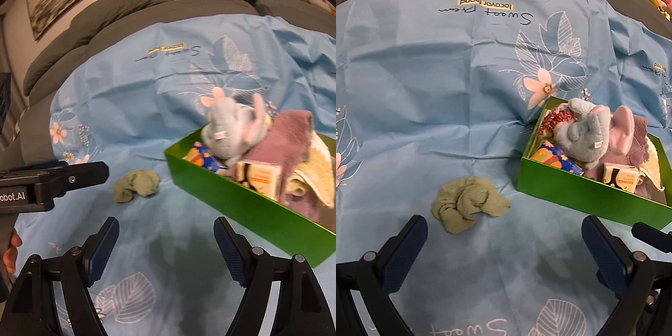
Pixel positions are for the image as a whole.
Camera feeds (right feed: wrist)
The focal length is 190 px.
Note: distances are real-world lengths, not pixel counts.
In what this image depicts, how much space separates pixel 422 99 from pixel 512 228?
270mm

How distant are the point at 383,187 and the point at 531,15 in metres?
0.408

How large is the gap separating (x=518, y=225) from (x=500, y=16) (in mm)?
352

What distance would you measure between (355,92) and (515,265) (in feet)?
1.321

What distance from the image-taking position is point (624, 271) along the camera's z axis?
0.058 metres

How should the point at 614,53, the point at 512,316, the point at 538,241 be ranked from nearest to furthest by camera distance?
the point at 512,316 < the point at 538,241 < the point at 614,53

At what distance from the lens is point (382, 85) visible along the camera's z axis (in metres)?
0.263

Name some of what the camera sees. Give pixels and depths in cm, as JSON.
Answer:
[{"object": "blue cloth", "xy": [416, 87], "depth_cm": 28.4}]

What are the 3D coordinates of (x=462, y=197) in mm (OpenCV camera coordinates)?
(-50, 36, 221)

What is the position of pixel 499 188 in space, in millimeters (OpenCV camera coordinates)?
(-7, 32, 279)

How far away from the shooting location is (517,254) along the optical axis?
0.705 feet

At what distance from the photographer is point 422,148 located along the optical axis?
320mm

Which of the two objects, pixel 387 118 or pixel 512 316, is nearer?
pixel 512 316

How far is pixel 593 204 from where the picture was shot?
0.238 metres

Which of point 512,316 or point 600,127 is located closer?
point 512,316

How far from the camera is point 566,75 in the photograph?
1.064 ft

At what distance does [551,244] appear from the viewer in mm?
225

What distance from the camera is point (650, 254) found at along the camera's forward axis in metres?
0.204
